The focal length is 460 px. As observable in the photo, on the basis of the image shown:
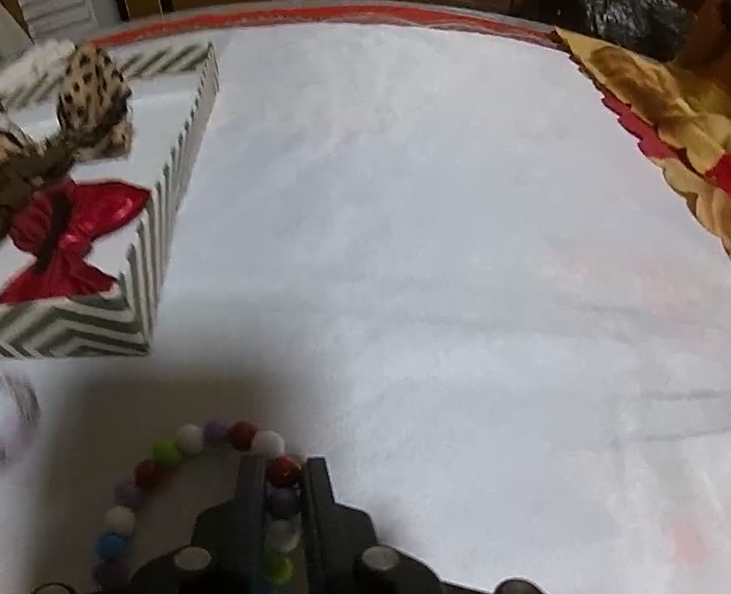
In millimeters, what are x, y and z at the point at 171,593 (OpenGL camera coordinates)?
(-30, -49, -58)

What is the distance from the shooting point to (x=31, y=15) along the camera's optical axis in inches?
28.40

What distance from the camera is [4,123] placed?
0.261 meters

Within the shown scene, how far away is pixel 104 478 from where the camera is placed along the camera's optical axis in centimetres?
12.1

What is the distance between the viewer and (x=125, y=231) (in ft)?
0.619

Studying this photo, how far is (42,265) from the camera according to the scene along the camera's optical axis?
15.0cm

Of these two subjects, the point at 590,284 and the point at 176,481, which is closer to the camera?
the point at 176,481

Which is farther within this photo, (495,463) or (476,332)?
(476,332)

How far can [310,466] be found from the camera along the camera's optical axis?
110mm

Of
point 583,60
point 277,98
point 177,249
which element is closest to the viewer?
point 177,249

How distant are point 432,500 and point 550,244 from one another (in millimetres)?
136

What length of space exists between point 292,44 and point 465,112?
174 mm

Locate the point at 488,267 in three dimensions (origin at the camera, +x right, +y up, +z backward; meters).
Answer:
(0.054, 0.014, -0.194)

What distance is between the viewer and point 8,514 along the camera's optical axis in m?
0.106

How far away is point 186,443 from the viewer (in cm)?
13.0

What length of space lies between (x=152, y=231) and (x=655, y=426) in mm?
215

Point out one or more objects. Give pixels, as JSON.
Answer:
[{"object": "bead bracelet", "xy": [178, 448]}, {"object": "woven bracelet", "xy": [15, 443]}]

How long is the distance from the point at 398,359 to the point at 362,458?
0.129ft
